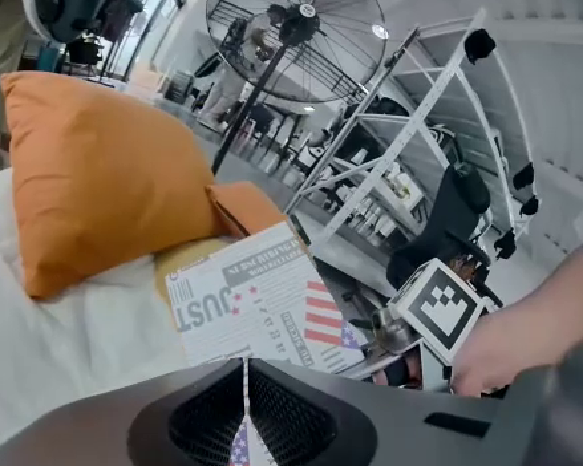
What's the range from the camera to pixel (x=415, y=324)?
About 152 millimetres.
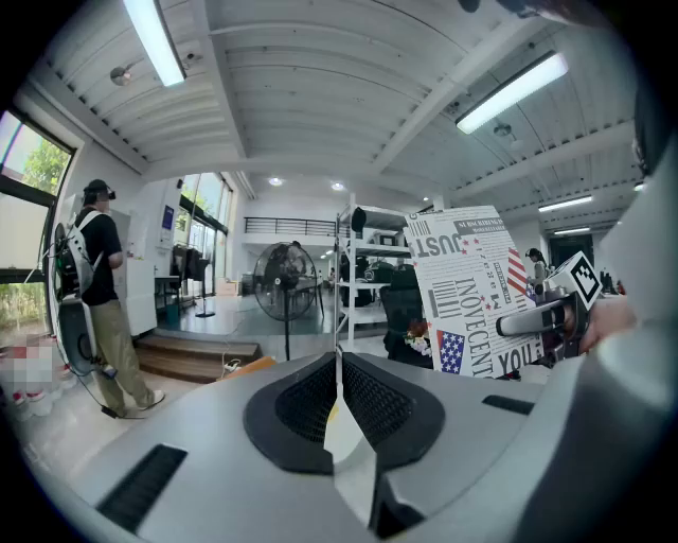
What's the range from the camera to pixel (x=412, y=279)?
About 1666 millimetres.
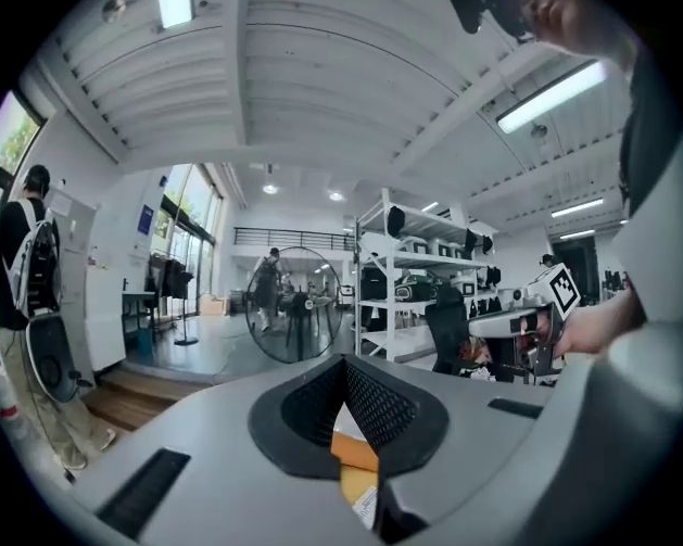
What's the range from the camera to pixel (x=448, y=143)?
About 1513 millimetres.
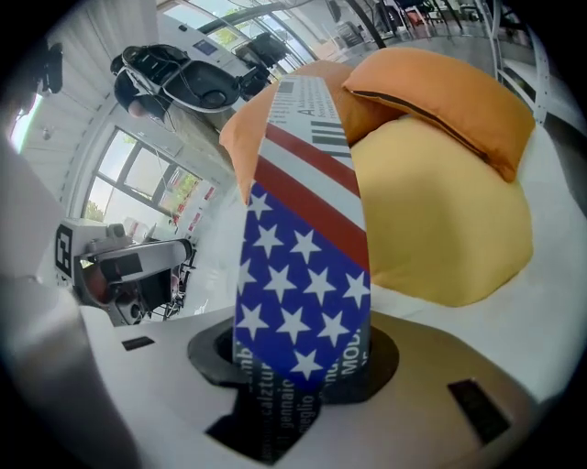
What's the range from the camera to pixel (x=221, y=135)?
About 406 millimetres.
